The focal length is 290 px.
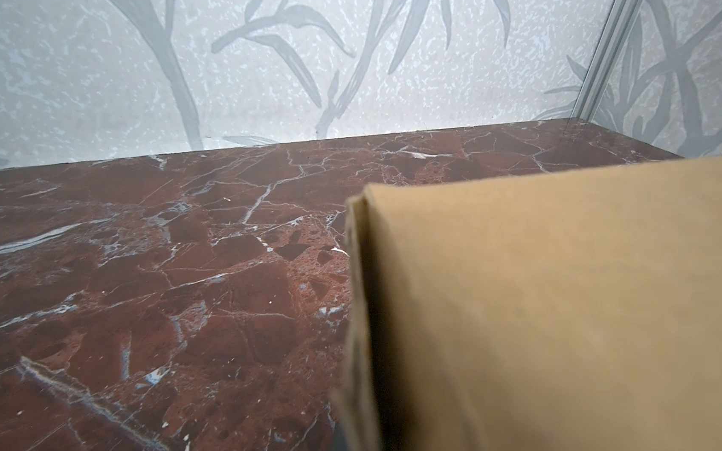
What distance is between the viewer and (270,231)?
0.984 feet

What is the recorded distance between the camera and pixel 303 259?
266 millimetres

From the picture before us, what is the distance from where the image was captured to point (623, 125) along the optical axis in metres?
0.582

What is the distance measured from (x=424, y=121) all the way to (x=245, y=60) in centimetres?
33.2

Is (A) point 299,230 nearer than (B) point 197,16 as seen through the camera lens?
Yes

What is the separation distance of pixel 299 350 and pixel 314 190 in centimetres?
20.7

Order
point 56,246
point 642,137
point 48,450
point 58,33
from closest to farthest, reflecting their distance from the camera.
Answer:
point 48,450 < point 56,246 < point 58,33 < point 642,137

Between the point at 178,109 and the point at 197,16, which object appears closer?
the point at 197,16

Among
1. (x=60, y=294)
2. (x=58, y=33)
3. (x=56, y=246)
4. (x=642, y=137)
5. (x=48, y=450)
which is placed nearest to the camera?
(x=48, y=450)

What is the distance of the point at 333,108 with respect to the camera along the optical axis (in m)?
0.516

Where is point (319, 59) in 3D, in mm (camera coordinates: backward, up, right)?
(-474, 253, -67)

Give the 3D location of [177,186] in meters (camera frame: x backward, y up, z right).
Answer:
(-0.372, 0.045, -0.228)

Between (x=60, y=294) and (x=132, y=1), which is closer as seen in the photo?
(x=60, y=294)

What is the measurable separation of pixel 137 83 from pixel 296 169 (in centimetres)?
26.0

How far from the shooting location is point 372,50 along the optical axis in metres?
0.488

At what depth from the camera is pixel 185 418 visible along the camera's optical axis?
16.6cm

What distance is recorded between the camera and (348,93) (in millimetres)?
512

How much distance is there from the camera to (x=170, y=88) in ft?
1.454

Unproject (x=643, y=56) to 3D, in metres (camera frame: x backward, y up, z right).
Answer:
(-0.533, 0.311, 0.554)

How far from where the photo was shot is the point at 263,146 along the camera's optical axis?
0.472 metres

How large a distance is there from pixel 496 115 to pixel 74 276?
0.694 metres

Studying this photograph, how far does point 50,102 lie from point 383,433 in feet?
1.938

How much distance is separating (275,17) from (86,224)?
348 mm
